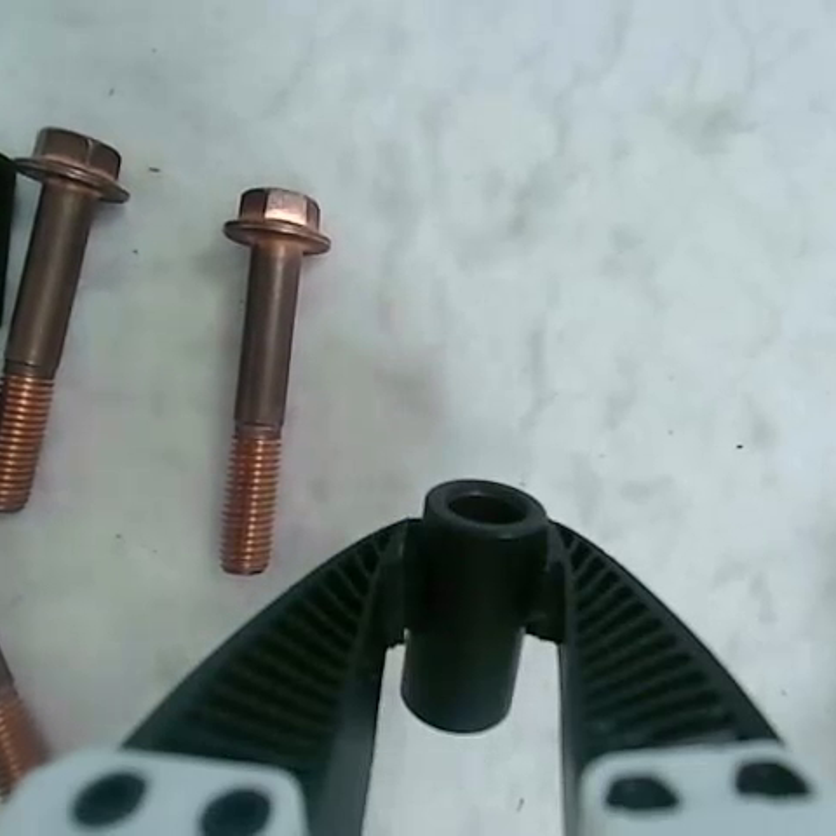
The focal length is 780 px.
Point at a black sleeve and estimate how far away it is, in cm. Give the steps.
Position in the image: (471, 601)
Opposite edges: (434, 726), (497, 483)
Apparent span = √((497 - 434)² + (726 - 483)²) = 251 px
Physical span ≈ 4.0 cm
Distance = focal length × physical span / apparent span = 780 × 4.0 / 251 = 12.4 cm
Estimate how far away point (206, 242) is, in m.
0.159
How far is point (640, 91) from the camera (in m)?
0.164
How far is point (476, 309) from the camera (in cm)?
16.0
